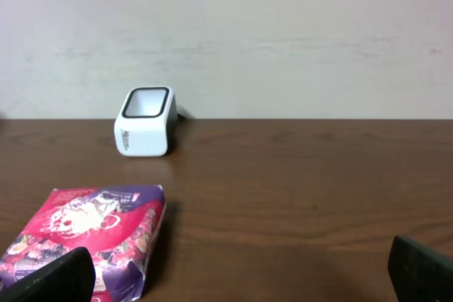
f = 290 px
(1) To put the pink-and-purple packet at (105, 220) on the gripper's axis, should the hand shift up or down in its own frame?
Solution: Shift down.
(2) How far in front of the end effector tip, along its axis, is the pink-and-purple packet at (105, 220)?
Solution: Approximately 16.0 centimeters.
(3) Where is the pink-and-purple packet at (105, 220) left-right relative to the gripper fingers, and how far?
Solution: My estimate is 12.5 centimeters to the left.
